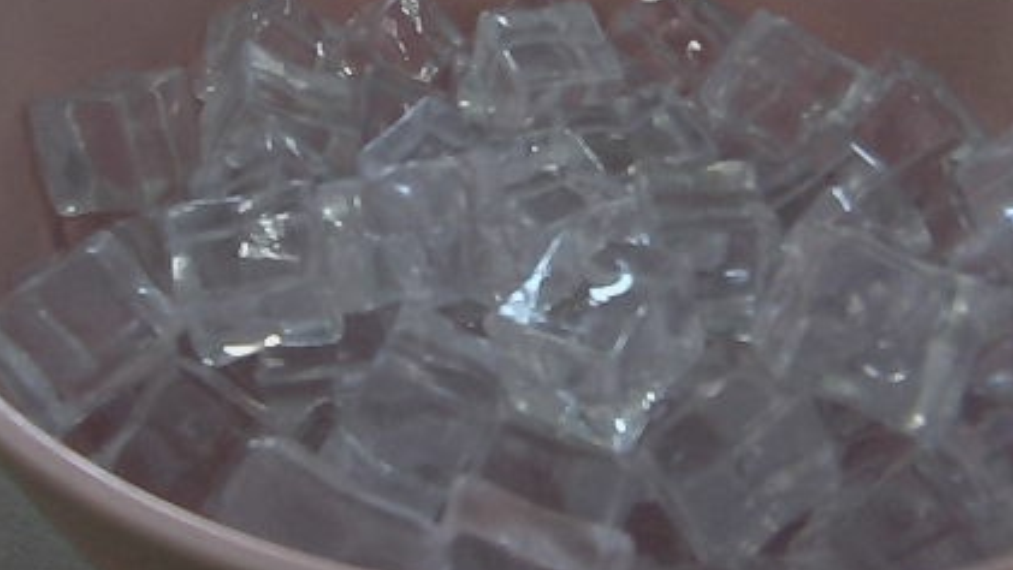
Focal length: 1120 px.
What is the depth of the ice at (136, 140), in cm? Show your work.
Physical span ≈ 3.0 cm
Edges: (38, 151), (196, 134)
Span in pixels = sqrt((196 - 38)^2 + (151 - 134)^2) = 159 px
Depth = focal length * physical span / span in pixels = 1120 * 3.0 / 159 = 21.1 cm
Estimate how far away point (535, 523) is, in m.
0.133
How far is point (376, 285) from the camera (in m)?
0.169
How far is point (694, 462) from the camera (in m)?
0.145
